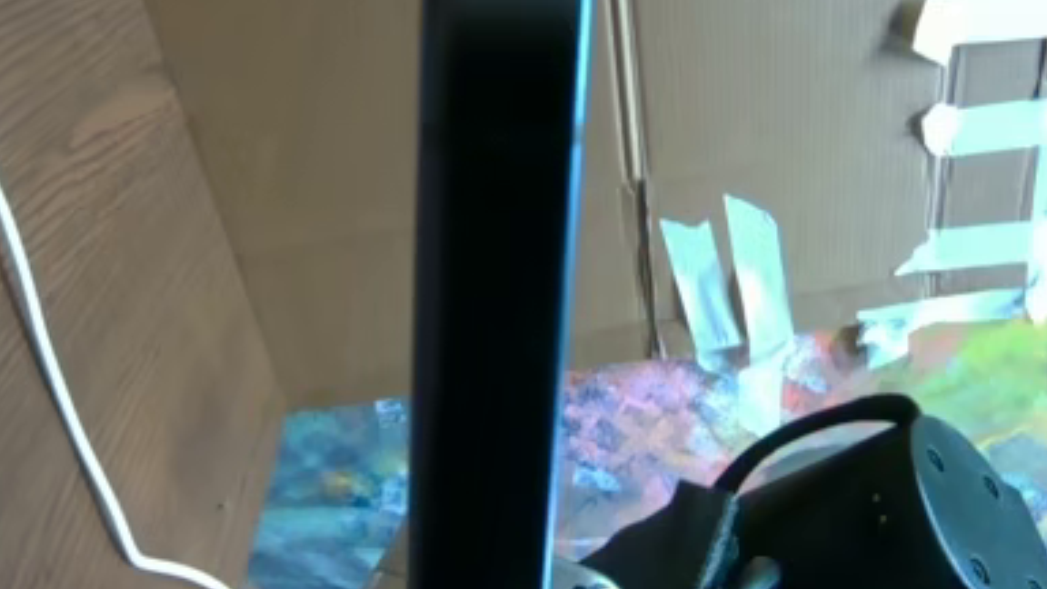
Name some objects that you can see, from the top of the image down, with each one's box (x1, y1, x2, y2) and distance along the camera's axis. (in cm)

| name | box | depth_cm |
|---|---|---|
| light green tape strip | [725, 196, 793, 436] | 96.1 |
| light green tape strip | [660, 218, 742, 371] | 96.6 |

